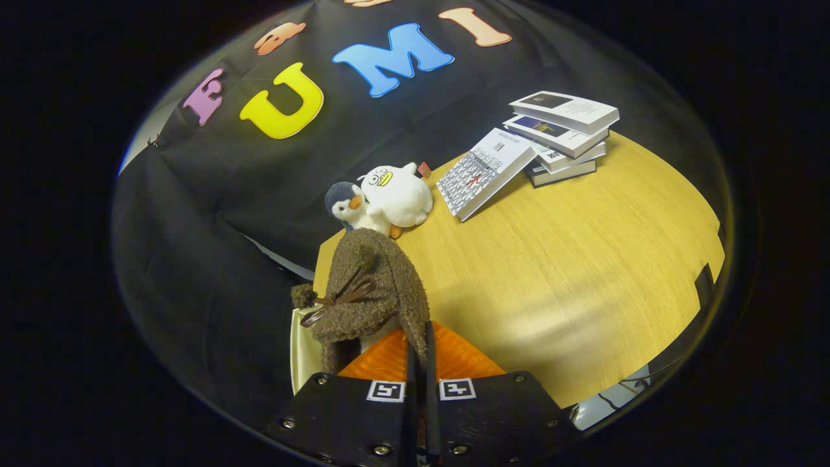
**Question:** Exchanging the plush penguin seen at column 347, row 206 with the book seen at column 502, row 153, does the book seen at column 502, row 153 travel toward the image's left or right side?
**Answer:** left

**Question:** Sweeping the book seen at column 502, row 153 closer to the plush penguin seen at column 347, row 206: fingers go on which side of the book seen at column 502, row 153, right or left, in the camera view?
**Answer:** right

